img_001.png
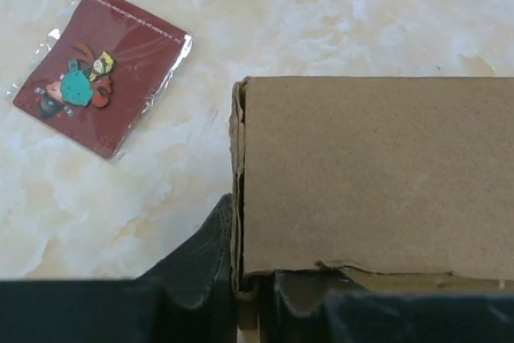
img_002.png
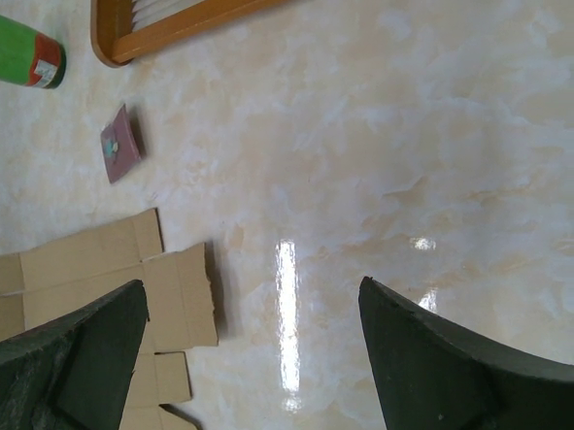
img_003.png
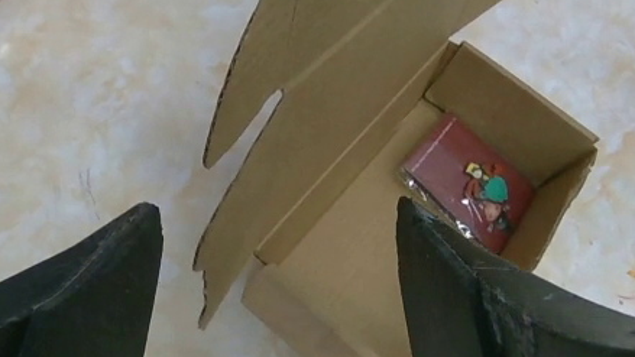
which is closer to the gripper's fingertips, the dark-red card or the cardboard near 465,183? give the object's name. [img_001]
the cardboard
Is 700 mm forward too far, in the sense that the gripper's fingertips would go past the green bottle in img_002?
yes
